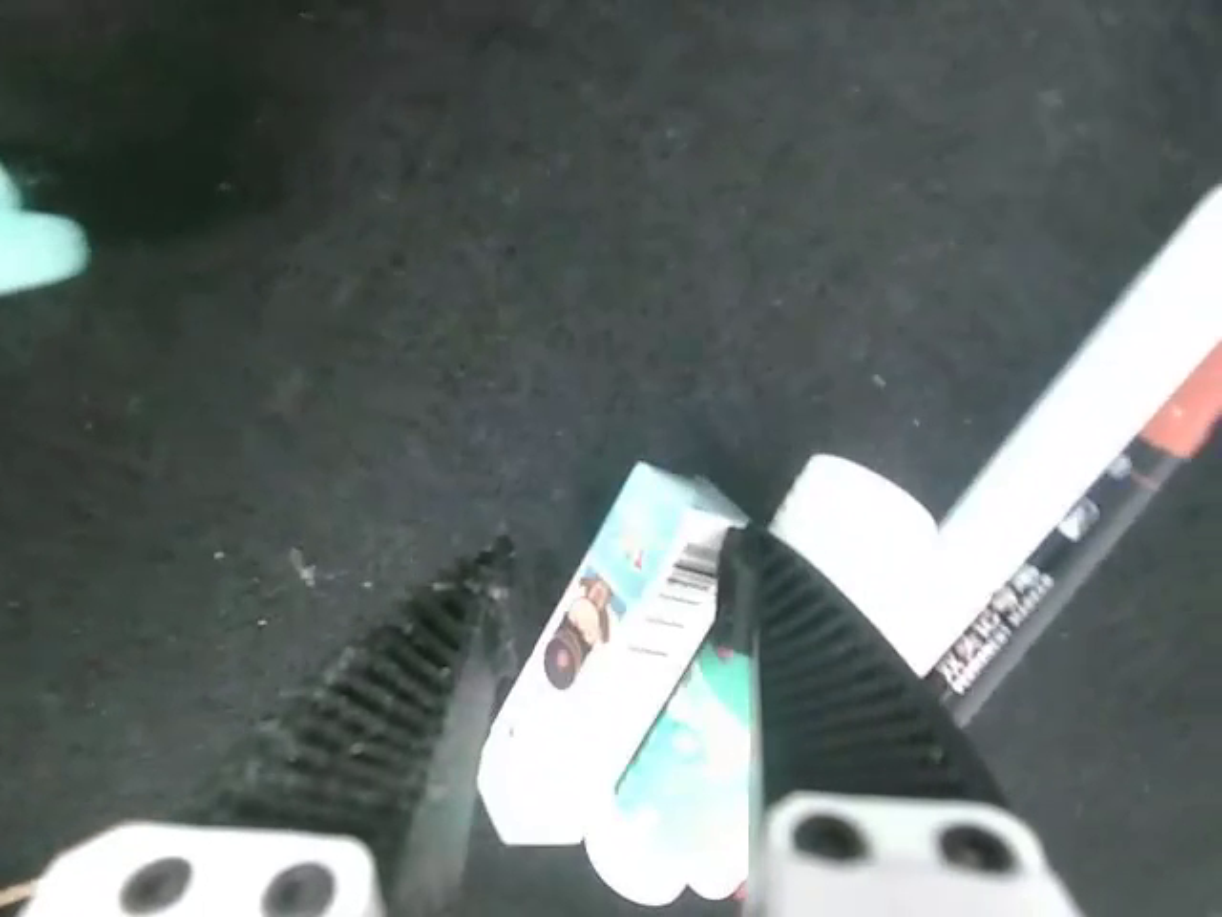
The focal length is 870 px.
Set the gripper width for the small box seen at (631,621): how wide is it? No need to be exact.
Approximately 2cm
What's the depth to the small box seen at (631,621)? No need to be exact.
Approximately 13cm
